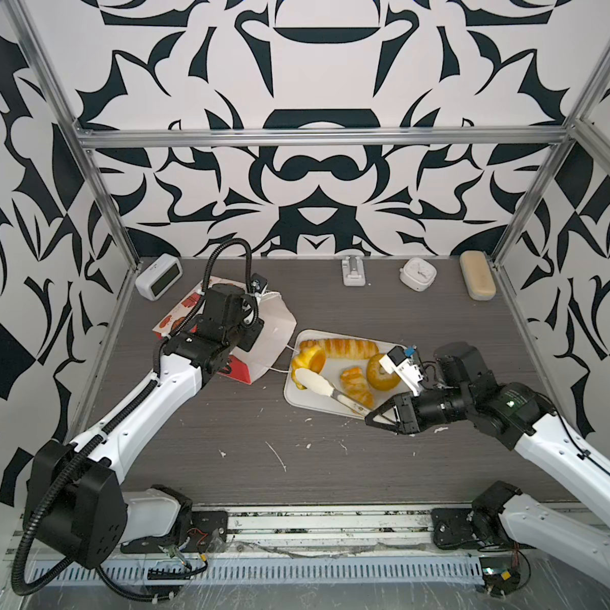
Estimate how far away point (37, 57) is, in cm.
80.4
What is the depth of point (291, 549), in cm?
74.1
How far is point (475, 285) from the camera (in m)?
1.12
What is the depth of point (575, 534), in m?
0.54
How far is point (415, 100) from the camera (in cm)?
90.3
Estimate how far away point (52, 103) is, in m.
0.87
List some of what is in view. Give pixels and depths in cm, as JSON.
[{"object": "small white alarm clock", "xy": [417, 273], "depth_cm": 115.0}, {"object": "white digital clock", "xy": [157, 280], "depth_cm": 108.9}, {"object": "beige glasses case", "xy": [480, 281], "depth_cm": 112.5}, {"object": "small circuit board", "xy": [500, 572], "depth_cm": 71.4}]
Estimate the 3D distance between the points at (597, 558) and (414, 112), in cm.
89.5
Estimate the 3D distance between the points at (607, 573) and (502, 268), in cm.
95.2
